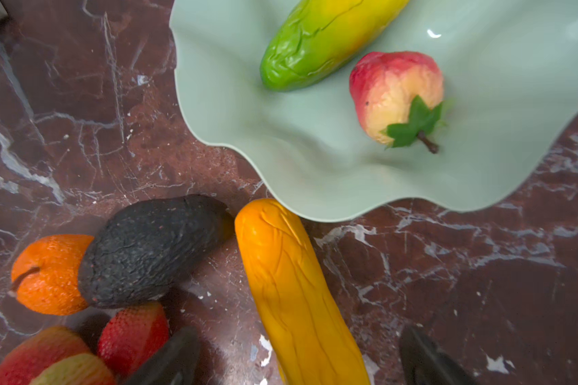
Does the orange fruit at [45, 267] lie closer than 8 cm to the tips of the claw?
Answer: No.
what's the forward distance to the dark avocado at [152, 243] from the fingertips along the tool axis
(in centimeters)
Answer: About 4.2 cm.
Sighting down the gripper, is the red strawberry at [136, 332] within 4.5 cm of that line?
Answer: No.
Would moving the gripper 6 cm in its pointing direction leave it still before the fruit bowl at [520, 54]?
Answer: Yes.
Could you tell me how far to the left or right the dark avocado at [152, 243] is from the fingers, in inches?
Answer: Left: 3.0 in.
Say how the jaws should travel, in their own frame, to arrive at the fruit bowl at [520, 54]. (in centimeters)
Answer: Right: 12.9 cm, up: 10.0 cm and forward: 8.9 cm.
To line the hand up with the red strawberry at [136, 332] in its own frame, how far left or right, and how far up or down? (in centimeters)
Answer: Left: 8.9 cm and down: 3.1 cm.
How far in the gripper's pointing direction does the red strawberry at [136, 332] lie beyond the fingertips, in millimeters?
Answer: About 25 mm.
